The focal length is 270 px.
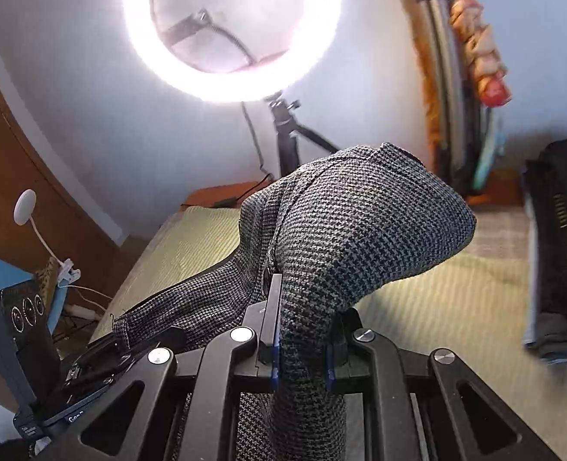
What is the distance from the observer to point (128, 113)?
1.884 ft

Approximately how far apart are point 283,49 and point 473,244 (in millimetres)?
315

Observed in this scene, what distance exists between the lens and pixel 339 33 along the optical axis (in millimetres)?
259

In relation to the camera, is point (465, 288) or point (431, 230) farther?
point (465, 288)

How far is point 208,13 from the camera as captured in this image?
0.846 ft

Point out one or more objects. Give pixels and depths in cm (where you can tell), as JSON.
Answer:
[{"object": "pants", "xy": [360, 237], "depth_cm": 8.5}, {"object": "wooden door", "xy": [1, 159]}]

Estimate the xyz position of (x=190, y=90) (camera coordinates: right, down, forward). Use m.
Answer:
(-0.124, -0.180, 0.298)

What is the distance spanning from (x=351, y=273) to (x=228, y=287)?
135 mm

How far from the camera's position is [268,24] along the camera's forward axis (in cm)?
24.4

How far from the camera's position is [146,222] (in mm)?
1172

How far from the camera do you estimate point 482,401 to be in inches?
1.74

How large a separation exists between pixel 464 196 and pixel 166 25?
43.7 cm

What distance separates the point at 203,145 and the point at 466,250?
53.6cm

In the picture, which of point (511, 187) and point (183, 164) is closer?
point (511, 187)

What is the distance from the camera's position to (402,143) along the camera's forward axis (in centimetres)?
35.0

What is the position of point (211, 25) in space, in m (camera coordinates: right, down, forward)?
(-0.093, -0.250, 0.250)

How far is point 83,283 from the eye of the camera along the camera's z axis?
1.235 meters
